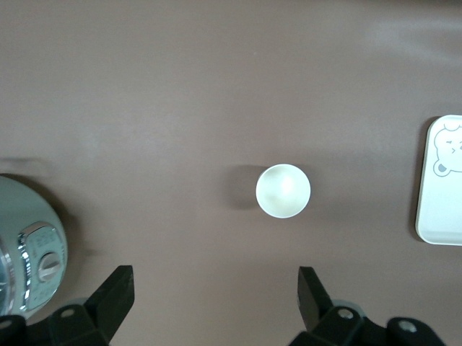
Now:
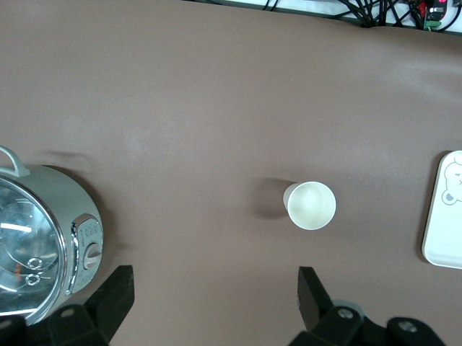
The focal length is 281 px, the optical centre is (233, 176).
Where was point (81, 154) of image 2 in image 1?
[35, 158]
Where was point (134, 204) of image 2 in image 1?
[98, 206]
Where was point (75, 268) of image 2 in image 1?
[27, 282]
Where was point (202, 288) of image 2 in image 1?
[180, 289]
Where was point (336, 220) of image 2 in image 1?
[317, 204]
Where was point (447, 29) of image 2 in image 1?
out of view
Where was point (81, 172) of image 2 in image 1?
[37, 177]
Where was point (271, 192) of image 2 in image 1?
[243, 180]
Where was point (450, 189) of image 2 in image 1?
[442, 158]
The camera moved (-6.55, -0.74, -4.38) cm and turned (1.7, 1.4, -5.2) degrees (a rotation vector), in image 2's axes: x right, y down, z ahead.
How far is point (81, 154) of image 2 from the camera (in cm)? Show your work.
Same point in image 1: (35, 158)
Lens distortion: small
With the camera's turn undone = (35, 158) rotated by (-1.7, -1.4, 5.2) degrees = (27, 148)
Shift in x = 27 − 81 = -54 px
Pixels from centre = 27 − 233 = -206 px
Depth = (focal length × move right − pixels from centre × move ahead) ÷ shift = (281 × (-6.55) − (-206) × (-4.38)) ÷ (-54) = (-1840.55 − 902.28) ÷ (-54) = -2742.83 ÷ (-54) = 50.8 cm
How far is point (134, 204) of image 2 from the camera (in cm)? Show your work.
Same point in image 1: (98, 206)
Lens distortion: small
With the camera's turn undone = (98, 206) rotated by (-1.7, -1.4, 5.2) degrees = (86, 202)
Shift in x = 86 − 134 = -48 px
Pixels from centre = 86 − 233 = -147 px
Depth = (focal length × move right − pixels from centre × move ahead) ÷ shift = (281 × (-6.55) − (-147) × (-4.38)) ÷ (-48) = (-1840.55 − 643.86) ÷ (-48) = -2484.41 ÷ (-48) = 51.8 cm
